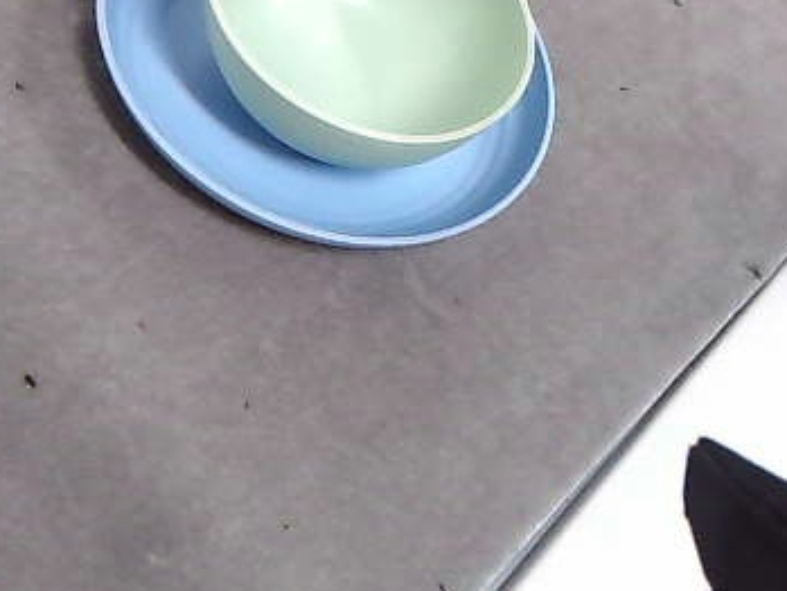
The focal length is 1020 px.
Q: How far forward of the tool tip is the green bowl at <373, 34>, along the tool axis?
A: ~0.360 m
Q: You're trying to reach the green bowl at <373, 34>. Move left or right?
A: Right
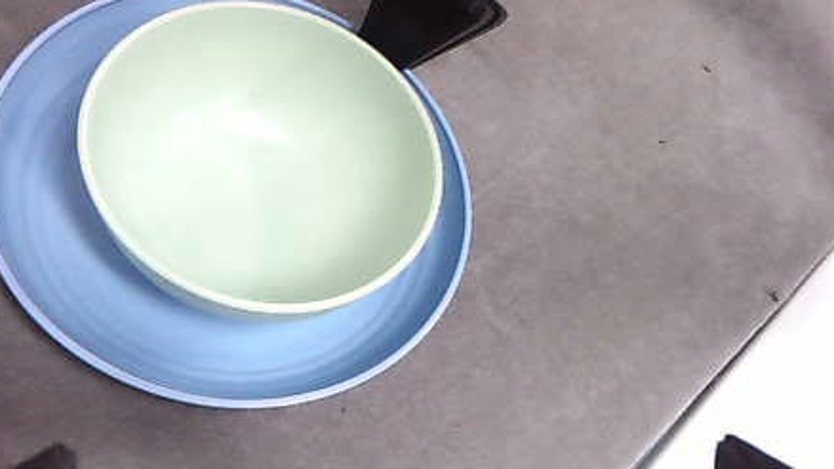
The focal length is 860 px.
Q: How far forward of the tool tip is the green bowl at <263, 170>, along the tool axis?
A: ~0.284 m
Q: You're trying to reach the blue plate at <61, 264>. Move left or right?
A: Left
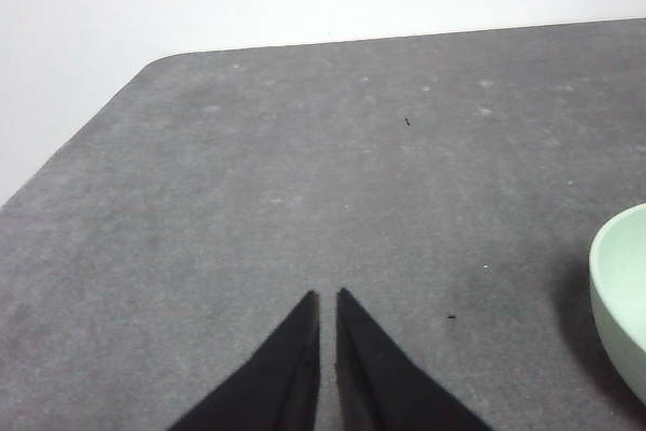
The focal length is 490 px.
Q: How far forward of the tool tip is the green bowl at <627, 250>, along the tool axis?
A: ~0.110 m
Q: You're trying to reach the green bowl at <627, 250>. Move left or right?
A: Right
